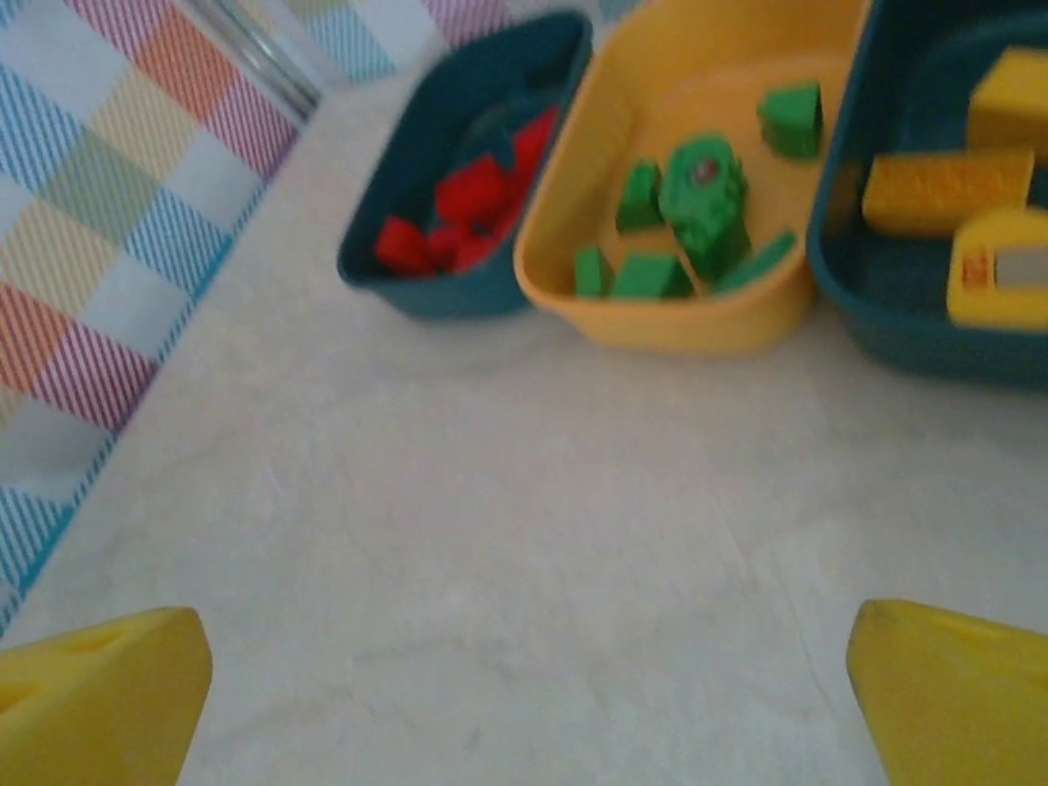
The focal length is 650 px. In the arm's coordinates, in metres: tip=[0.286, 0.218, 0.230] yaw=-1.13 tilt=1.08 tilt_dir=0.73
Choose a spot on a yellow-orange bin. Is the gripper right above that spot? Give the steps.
Yellow-orange bin: at (690, 320)
Where the gripper would land: (783, 734)
Gap right in the picture ≈ 0.003 m
Gap up in the picture ≈ 0.169 m
Picture right, in the arm's axes = (cos(yaw), sin(yaw)) = (cos(-1.13), sin(-1.13)) = (0.427, -0.904)
Picture up, in the arm's axes = (-sin(yaw), cos(yaw)) = (0.904, 0.427)
Move = gap right * picture right + gap up * picture up = 0.003 * (0.427, -0.904) + 0.169 * (0.904, 0.427) = (0.154, 0.069) m
Target = tip + move = (0.286, 0.218) + (0.154, 0.069) = (0.440, 0.287) m
Distance to move = sqrt(0.154^2 + 0.069^2) = 0.169 m
Lined up (within 0.02 m)? 0.169 >= 0.02, so no
